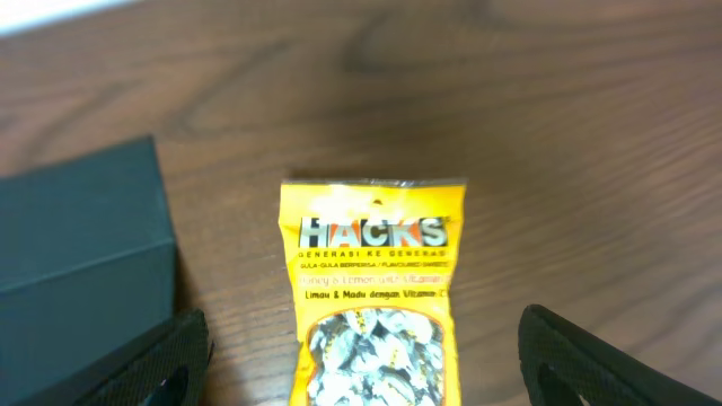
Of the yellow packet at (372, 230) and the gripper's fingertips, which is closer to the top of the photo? The yellow packet at (372, 230).
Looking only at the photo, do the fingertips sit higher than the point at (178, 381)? Yes.
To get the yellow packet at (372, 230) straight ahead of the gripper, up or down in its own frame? Down.
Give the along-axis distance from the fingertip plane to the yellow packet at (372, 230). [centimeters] Approximately 12.2 cm.
